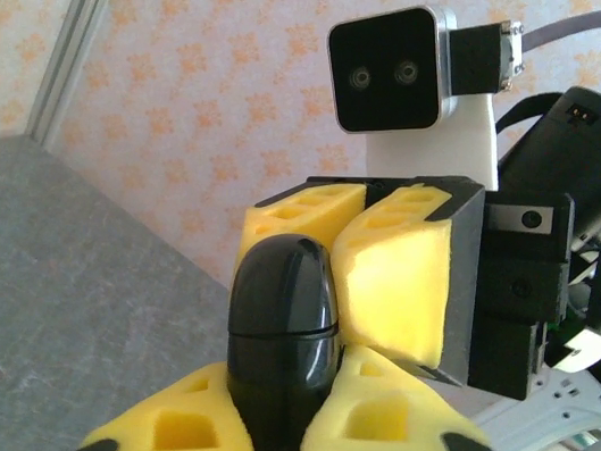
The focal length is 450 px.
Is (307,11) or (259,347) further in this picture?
(307,11)

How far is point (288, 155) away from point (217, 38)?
217 millimetres

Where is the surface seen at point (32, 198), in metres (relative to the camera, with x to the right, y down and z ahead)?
(-0.415, -0.042, 0.665)

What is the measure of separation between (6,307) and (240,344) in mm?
542

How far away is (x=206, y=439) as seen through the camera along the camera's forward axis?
70 millimetres

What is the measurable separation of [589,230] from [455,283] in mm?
139

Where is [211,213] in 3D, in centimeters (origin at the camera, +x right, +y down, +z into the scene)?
(-16.0, -2.3, 80.0)

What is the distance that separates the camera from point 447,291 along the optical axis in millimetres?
108

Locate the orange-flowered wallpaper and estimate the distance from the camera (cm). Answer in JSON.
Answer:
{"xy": [214, 90], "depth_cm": 72.6}

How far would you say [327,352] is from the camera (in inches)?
3.14

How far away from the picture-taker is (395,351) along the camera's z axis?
3.86 inches

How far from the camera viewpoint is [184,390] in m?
0.079

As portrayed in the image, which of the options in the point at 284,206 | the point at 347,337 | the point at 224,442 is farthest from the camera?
the point at 284,206

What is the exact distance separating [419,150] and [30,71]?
77.7 cm

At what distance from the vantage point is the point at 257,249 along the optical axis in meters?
0.089

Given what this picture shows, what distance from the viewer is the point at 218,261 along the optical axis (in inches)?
32.56

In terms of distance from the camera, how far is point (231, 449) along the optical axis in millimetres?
62

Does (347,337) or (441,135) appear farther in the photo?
(441,135)
